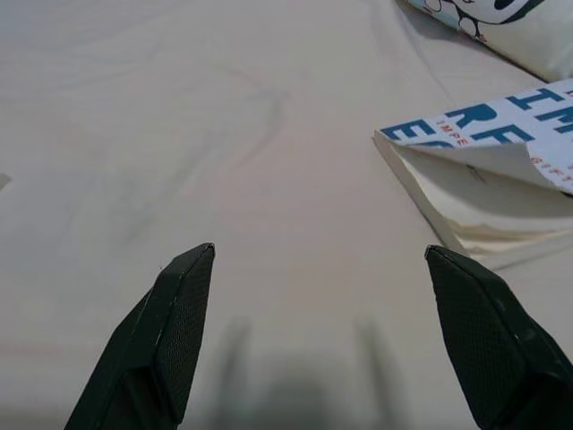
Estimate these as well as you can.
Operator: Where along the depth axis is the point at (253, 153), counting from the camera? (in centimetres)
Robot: 32.6
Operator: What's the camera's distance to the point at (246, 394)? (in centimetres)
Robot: 21.0
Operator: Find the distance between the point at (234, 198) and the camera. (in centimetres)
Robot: 29.6
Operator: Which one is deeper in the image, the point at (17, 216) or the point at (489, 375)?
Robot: point at (17, 216)
